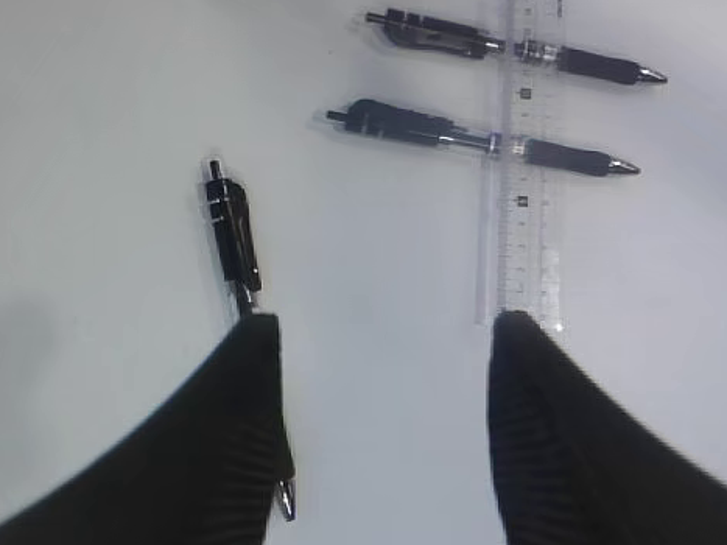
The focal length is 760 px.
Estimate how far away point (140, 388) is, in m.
0.309
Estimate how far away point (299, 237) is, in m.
0.330
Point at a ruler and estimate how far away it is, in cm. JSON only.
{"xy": [530, 192], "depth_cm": 34.8}
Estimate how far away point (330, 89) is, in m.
0.345
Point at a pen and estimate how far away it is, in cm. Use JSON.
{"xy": [369, 117], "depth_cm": 33.7}
